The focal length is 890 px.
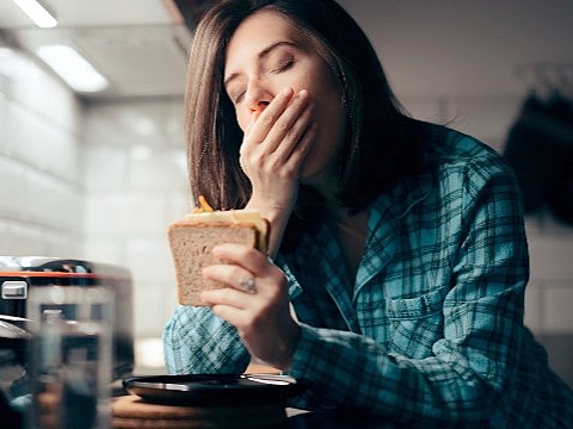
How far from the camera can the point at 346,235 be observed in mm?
1314

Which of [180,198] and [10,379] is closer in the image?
[10,379]

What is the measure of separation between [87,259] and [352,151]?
0.71 m

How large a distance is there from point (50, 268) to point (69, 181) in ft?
1.83

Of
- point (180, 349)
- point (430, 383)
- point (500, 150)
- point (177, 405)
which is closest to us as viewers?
point (177, 405)

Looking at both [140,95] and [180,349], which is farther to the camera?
[140,95]

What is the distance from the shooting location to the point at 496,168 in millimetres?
1141

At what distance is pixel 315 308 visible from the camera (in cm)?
129

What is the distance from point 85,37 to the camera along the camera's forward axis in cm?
149

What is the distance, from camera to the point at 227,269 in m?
0.84

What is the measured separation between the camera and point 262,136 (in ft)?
3.89

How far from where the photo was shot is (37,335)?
29.7 inches

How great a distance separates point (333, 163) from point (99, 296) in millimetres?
581

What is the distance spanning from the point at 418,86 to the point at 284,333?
1020 millimetres

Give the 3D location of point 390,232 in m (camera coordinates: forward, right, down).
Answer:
(1.22, 0.14, 0.03)

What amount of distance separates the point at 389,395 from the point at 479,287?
7.5 inches

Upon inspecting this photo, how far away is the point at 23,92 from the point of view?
1585mm

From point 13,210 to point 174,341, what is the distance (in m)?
0.47

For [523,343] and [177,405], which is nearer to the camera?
[177,405]

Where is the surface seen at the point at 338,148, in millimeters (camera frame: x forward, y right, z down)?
(1325, 77, -98)

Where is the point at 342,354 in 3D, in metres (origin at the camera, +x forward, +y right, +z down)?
(0.95, 0.06, 0.15)

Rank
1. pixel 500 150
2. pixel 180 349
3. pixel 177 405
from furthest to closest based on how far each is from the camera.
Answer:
pixel 500 150 → pixel 180 349 → pixel 177 405

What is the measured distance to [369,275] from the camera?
122cm
